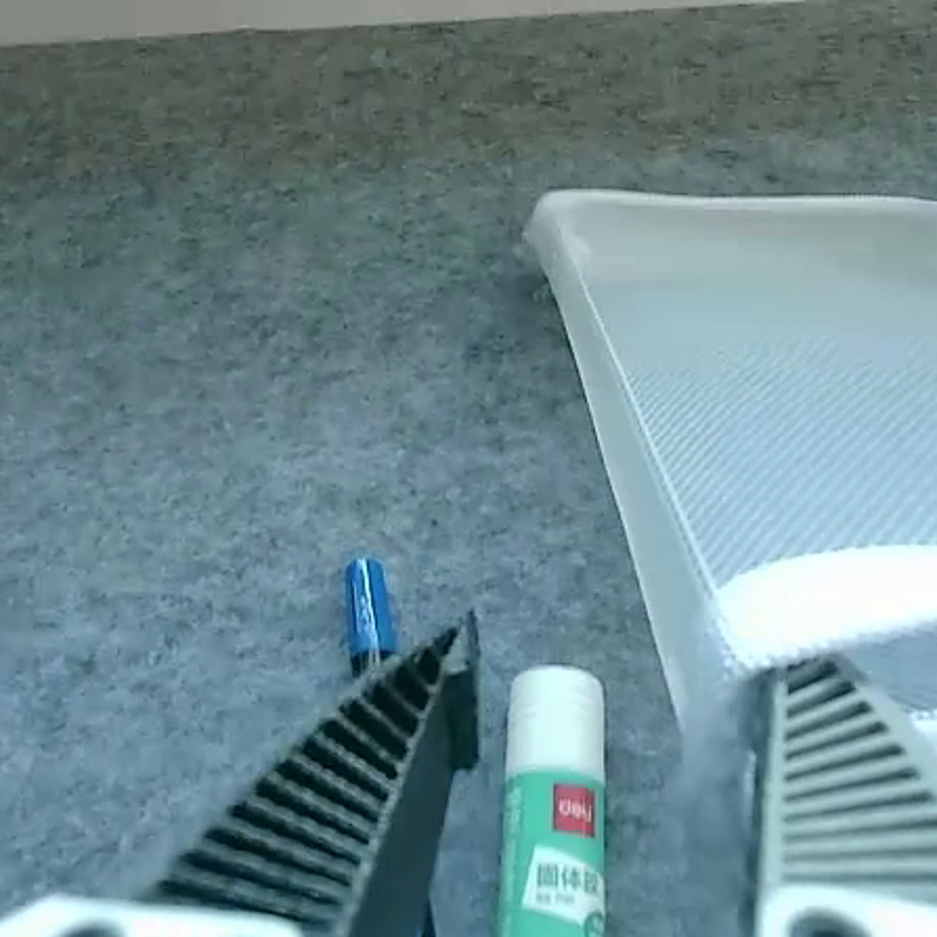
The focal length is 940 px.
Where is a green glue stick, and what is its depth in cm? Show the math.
Location: (550, 850)
Edges: (502, 835), (604, 835)
Apparent size = 604 − 502 = 102 px
Actual size ≈ 2.0 cm
Distance = focal length × actual size ÷ apparent size = 940 × 2.0 ÷ 102 = 18.4 cm
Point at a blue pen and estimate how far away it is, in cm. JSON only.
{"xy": [367, 608], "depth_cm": 23.0}
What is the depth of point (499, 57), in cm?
40.7
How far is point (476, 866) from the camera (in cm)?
19.5
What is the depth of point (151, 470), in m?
0.271
